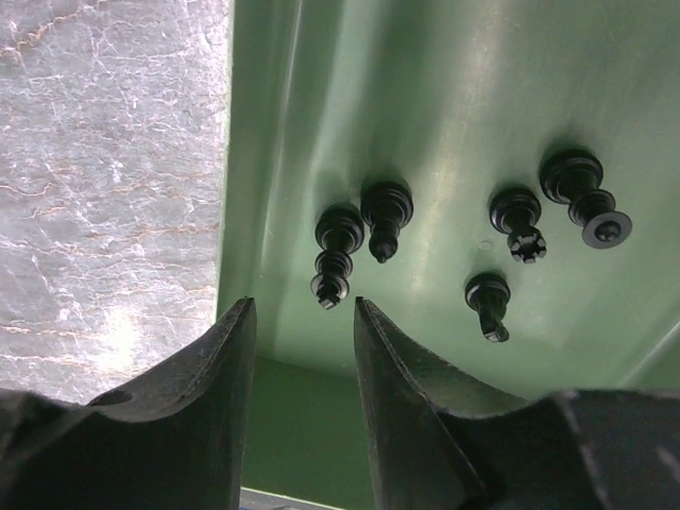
- What's the camera's distance to the spot at pixel (380, 371)?
- 9.6 centimetres.
- What's the camera's distance to the spot at pixel (145, 173)?
- 18.1 centimetres.
- What's the camera's distance to the spot at pixel (354, 370)?
- 23.4 centimetres.
- What's the camera's distance to the spot at pixel (520, 126)?
- 15.5 centimetres.
- What's the camera's distance to the spot at pixel (330, 214)?
- 17.9 centimetres.
- What's the camera's distance to the spot at pixel (519, 121)?
- 15.4 centimetres.
- Could you work out the distance between the spot at pixel (330, 214) and the spot at pixel (446, 268)?
- 5.3 centimetres.
- Find the depth of the spot at pixel (446, 268).
- 19.1 centimetres.
